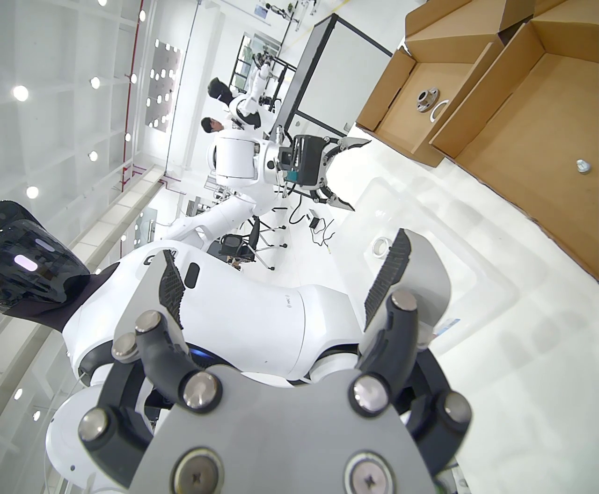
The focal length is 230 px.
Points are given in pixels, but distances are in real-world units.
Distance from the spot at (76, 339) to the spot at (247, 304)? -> 30.0 cm
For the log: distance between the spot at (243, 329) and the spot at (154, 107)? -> 667.0 cm
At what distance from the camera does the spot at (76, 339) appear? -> 37.6 cm
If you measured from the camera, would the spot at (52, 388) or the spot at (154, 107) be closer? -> The spot at (52, 388)
